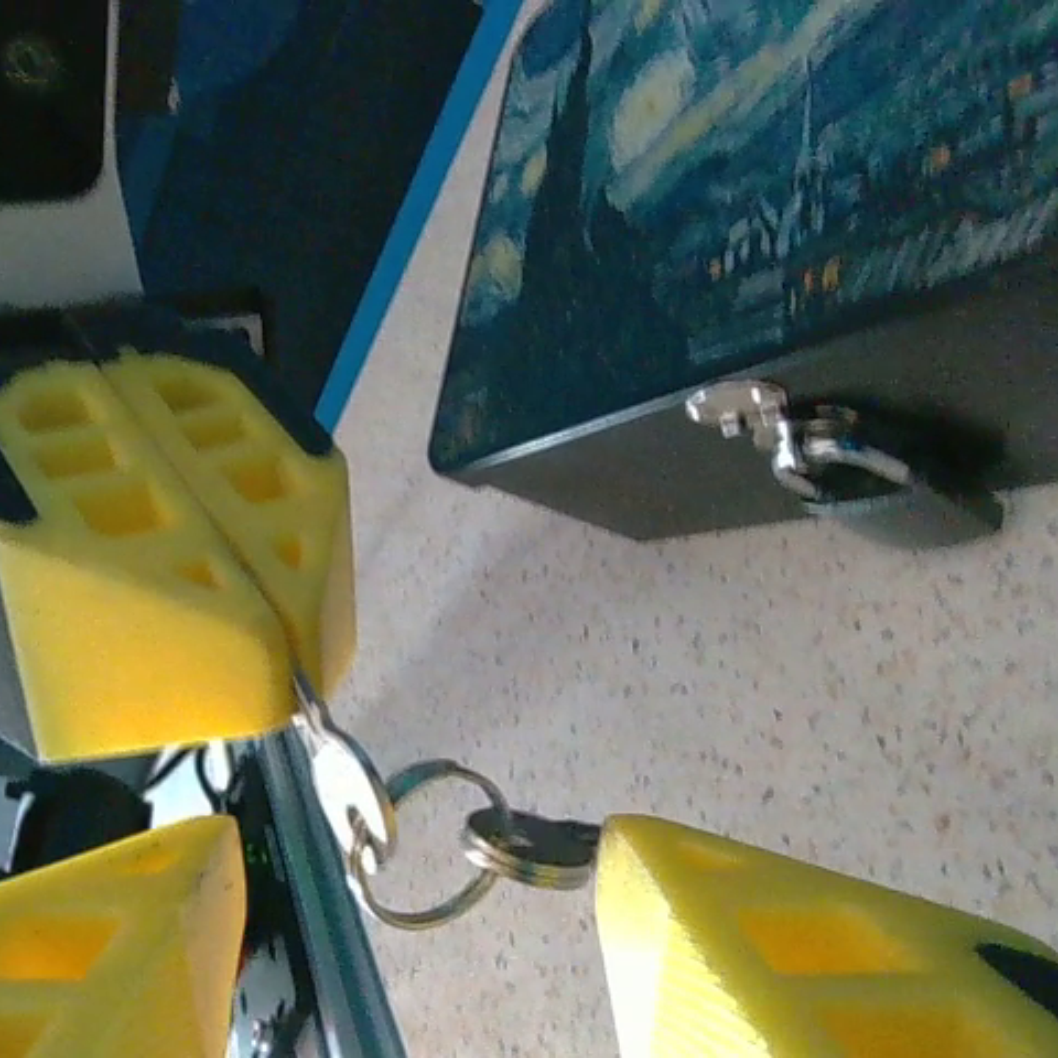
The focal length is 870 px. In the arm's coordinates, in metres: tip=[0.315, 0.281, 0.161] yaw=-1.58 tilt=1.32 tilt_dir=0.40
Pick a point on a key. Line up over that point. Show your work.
Key: pixel (532, 849)
Where the gripper would land: (483, 869)
Offset right in the picture ≈ 0.007 m
Offset up in the picture ≈ 0.001 m
Picture right, in the arm's axes = (cos(yaw), sin(yaw)) = (cos(-1.58), sin(-1.58)) = (-0.009, -1.000)
Picture up, in the arm's axes = (-sin(yaw), cos(yaw)) = (1.000, -0.009)
Move = offset right * picture right + offset up * picture up = 0.007 * (-0.009, -1.000) + 0.001 * (1.000, -0.009) = (0.001, -0.007) m
New position = tip + move = (0.315, 0.281) + (0.001, -0.007) = (0.316, 0.274) m
Length of the move = sqrt(0.001^2 + (-0.007)^2) = 0.007 m
Lined up before the move (within 0.02 m)? 0.007 < 0.02, so yes
